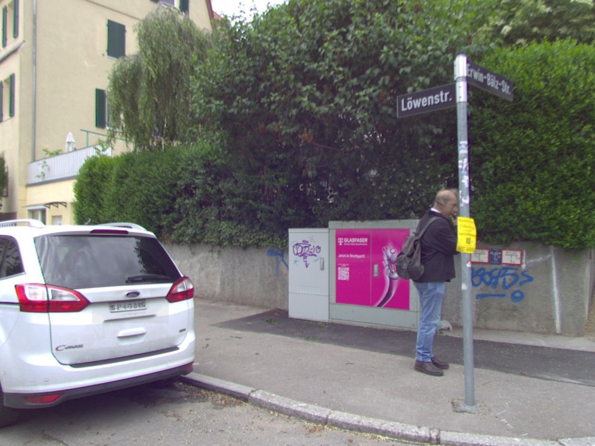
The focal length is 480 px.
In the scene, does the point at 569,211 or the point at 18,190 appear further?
the point at 18,190

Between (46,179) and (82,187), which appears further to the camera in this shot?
(46,179)

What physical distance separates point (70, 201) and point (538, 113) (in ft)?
39.1

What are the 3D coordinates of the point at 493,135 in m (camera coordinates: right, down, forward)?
(2.51, -1.09, 6.40)

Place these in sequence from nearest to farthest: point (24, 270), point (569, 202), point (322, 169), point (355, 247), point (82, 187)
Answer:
1. point (24, 270)
2. point (569, 202)
3. point (355, 247)
4. point (322, 169)
5. point (82, 187)

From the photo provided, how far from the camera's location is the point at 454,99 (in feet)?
14.1

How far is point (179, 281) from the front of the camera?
4.48 metres

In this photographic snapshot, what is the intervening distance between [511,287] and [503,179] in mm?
1375

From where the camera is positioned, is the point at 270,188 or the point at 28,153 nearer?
the point at 270,188

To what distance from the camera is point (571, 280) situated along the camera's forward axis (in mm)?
6129

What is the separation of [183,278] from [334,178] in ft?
13.2

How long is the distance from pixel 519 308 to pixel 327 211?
9.59ft

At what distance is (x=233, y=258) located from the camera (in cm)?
935

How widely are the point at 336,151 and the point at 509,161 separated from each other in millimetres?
2187

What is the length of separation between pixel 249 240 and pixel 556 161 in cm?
495

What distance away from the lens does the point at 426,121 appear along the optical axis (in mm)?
6177

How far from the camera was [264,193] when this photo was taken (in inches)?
336

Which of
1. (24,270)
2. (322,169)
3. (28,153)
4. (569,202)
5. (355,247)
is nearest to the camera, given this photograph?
(24,270)

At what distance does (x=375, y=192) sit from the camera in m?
6.91

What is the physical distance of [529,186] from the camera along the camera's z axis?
635 cm

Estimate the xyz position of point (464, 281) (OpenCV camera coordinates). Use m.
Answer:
(1.39, 0.47, 4.12)

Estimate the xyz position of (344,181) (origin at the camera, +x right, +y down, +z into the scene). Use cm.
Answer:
(63, -56, 668)

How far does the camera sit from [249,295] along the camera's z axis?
907 cm
